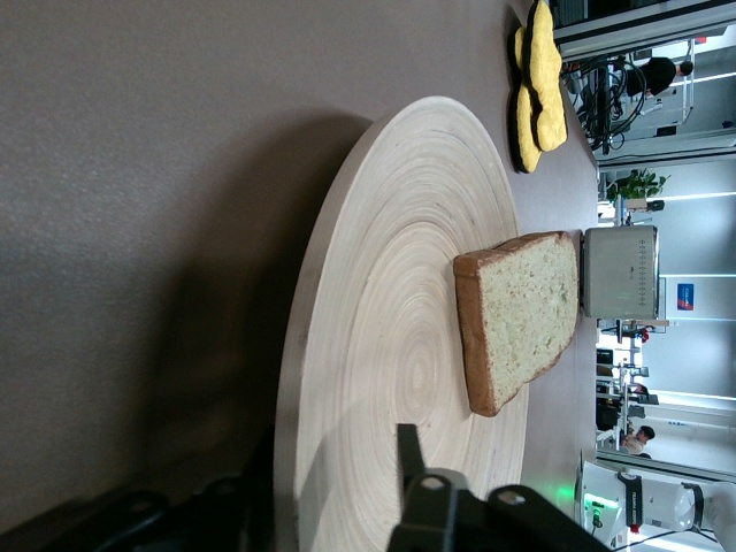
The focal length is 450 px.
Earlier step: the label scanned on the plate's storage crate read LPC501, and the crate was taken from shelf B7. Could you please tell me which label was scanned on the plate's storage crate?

The label scanned on the crate was LPC501.

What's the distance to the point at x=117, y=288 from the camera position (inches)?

4.7

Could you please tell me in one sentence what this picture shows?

A slice of bread rests on a light wooden plate on a table, with dark gripper parts at the edge of the view and a toaster behind.

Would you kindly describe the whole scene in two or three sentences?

The picture is turned on its side and shows a slice of bread on a light wooden plate, with dark gripper parts reaching in at the edge. A pale toaster and some yellow and black items sit on the same brownish-grey table. Behind them is a bright indoor workspace with people, a green plant, cables and a white robot arm.

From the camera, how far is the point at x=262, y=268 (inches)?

6.7

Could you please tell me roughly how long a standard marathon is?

About 42.2 kilometres

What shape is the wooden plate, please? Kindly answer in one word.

Round

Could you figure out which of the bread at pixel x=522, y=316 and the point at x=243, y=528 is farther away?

bread at pixel x=522, y=316

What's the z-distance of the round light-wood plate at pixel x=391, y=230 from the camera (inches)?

8.5

